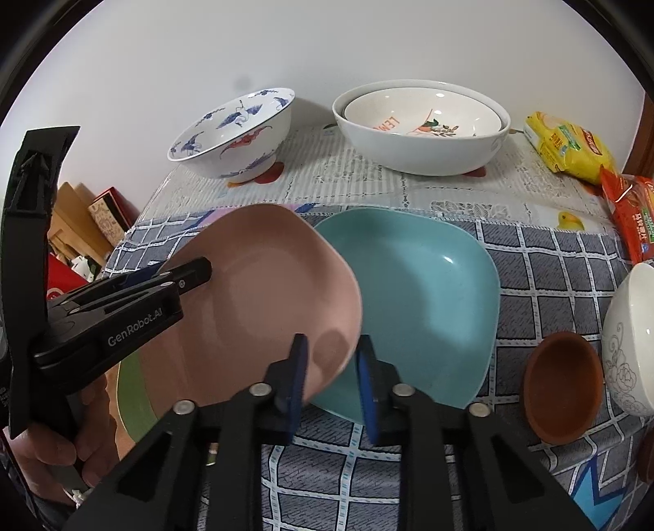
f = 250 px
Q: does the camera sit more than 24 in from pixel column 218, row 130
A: No.
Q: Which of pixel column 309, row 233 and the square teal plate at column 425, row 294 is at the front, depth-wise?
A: pixel column 309, row 233
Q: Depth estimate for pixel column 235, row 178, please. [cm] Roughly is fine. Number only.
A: 29
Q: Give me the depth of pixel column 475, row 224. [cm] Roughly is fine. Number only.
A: 18
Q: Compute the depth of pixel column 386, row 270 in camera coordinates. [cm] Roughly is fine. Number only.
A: 19
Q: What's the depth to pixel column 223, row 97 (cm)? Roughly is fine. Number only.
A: 30
